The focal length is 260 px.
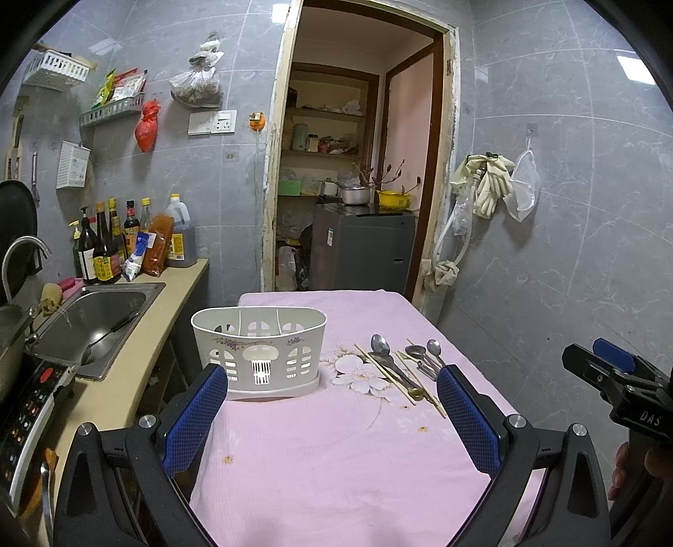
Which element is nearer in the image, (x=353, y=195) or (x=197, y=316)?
(x=197, y=316)

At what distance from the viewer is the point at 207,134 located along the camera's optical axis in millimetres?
694

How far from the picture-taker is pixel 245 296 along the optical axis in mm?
659

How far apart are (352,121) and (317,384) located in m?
2.27

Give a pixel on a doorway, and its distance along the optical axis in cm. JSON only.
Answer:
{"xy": [357, 189], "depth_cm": 157.3}

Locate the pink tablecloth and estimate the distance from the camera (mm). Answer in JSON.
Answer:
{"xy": [336, 454], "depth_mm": 288}

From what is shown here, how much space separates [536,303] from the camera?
0.68 metres

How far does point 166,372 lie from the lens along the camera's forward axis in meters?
0.81

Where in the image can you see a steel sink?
(90, 324)

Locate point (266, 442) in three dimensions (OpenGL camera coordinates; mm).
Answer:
(-87, -198, -294)

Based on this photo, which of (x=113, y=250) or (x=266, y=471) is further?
(x=113, y=250)

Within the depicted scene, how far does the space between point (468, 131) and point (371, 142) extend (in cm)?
122.3

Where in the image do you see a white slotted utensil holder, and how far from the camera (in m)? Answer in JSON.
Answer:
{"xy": [259, 346], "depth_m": 0.318}

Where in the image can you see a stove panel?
(30, 412)

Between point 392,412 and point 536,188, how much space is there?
824 millimetres

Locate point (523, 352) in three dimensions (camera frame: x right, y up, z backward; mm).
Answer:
(683, -213, -726)

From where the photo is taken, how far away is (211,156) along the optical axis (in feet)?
2.41

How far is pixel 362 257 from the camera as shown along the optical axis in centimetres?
143.6

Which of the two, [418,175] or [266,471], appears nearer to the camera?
[266,471]

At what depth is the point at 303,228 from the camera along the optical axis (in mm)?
2138

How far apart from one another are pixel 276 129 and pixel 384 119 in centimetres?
144.5

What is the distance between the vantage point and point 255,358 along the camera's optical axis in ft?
1.07
